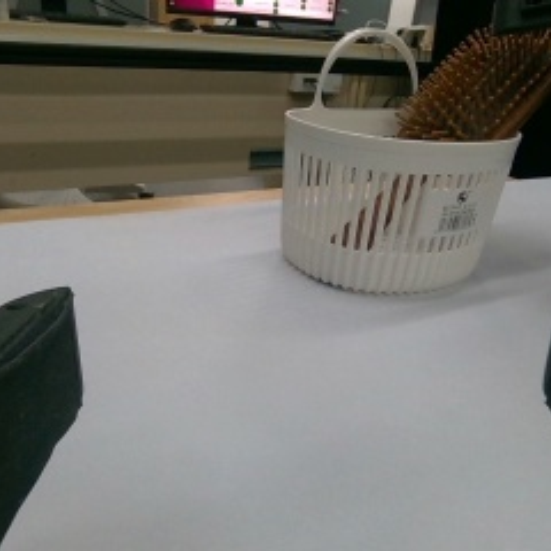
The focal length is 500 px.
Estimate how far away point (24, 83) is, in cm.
123.6
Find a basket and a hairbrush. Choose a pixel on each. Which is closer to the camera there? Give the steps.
Basket: at (391, 198), depth ≈ 29.3 cm
Hairbrush: at (492, 83), depth ≈ 34.5 cm
Compare the depths: 29.3 < 34.5
Answer: basket
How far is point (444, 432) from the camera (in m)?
0.216
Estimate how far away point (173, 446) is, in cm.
20.0
